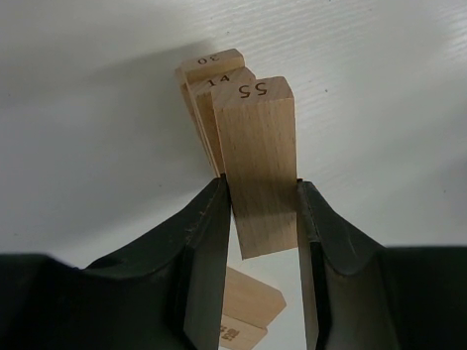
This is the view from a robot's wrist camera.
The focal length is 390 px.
* **the block at pixel <255, 112> left-right offset:** Left by 1 mm
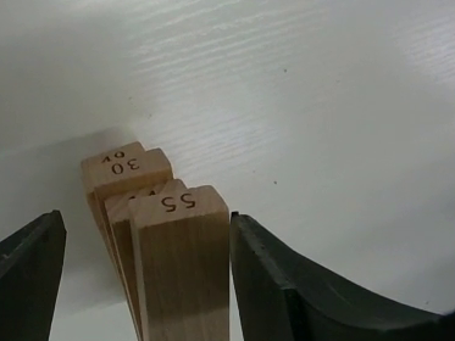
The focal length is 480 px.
* **the light-tan wooden block at pixel <181, 227> left-right offset:** Right by 10 mm
